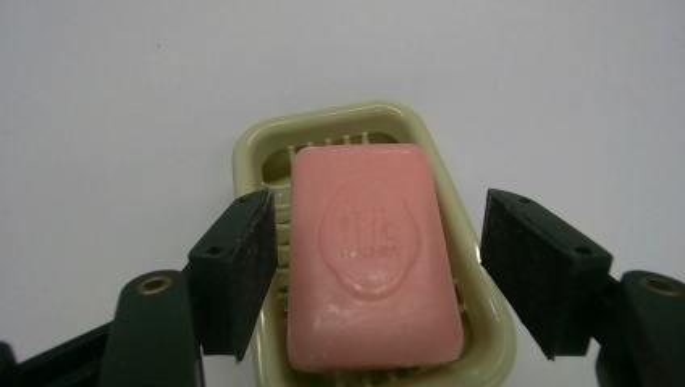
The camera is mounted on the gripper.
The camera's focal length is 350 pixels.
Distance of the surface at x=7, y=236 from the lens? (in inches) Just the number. 6
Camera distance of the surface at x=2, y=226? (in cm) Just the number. 17
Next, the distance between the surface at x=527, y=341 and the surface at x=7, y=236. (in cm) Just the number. 24
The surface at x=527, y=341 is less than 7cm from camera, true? nope
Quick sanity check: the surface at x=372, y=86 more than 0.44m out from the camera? nope
